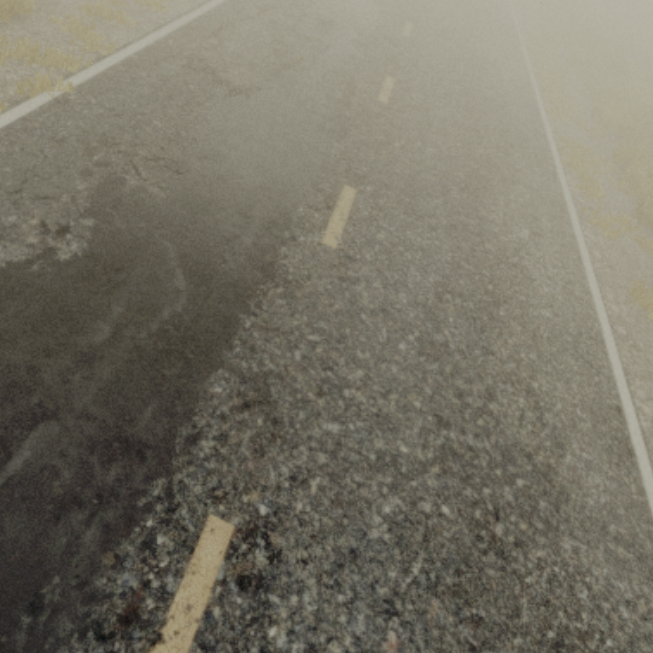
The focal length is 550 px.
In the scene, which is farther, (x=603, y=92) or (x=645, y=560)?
(x=603, y=92)

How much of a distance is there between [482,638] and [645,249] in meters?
8.96

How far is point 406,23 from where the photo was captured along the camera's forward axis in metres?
14.9

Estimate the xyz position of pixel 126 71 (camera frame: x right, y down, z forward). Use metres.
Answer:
(-2.70, -3.38, 7.32)

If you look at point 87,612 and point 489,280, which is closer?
point 87,612

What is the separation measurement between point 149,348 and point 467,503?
2673 millimetres

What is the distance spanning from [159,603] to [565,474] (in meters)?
3.74

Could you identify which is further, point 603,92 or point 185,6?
point 603,92

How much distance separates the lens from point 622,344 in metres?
7.67

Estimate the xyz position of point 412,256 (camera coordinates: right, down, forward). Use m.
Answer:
(0.92, -0.77, 6.61)

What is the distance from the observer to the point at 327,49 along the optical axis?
1098cm

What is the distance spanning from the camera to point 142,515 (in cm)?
308

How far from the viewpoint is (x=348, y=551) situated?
3.53 metres

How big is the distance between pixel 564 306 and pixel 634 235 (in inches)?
178

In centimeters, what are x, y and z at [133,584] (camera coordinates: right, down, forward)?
(-105, 141, 278)

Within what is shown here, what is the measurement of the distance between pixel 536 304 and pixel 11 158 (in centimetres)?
601

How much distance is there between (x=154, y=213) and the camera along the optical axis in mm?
5244

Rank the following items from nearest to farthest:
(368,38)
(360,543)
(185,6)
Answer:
(360,543)
(185,6)
(368,38)

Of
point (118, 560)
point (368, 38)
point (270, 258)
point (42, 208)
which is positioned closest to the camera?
point (118, 560)

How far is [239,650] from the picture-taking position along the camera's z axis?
2798 millimetres

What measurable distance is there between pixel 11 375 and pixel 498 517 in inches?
145

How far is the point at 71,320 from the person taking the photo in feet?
12.8

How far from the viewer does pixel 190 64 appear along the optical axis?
8.19 m
